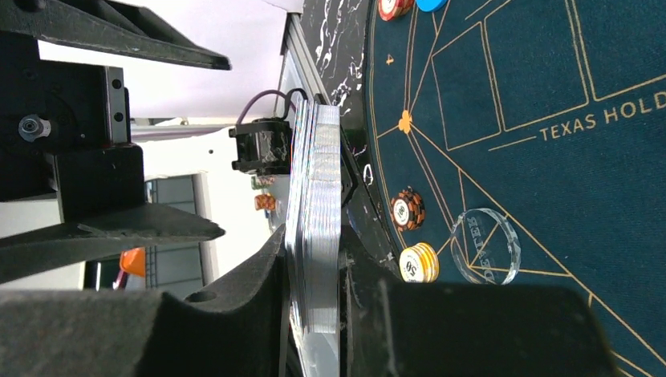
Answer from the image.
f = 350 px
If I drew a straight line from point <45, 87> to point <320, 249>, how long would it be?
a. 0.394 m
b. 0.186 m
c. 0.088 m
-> b.
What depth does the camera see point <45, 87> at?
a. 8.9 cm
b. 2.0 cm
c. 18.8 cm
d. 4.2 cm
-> c.
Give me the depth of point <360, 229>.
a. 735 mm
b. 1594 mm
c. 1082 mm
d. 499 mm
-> d.
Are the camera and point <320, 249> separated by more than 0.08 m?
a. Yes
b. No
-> a.
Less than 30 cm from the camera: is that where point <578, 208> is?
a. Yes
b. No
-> a.
